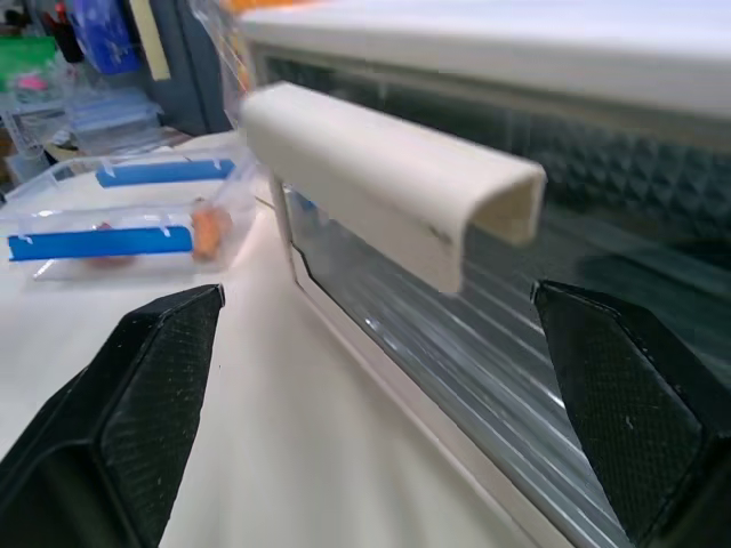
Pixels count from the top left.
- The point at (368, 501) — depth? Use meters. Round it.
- About 0.21m.
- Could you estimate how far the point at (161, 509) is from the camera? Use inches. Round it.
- About 3in.
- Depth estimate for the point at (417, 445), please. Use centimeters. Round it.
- About 23cm.
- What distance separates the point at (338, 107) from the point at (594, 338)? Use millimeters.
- About 118mm.
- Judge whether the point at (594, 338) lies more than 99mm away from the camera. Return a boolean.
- False
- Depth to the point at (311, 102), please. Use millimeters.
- About 169mm.
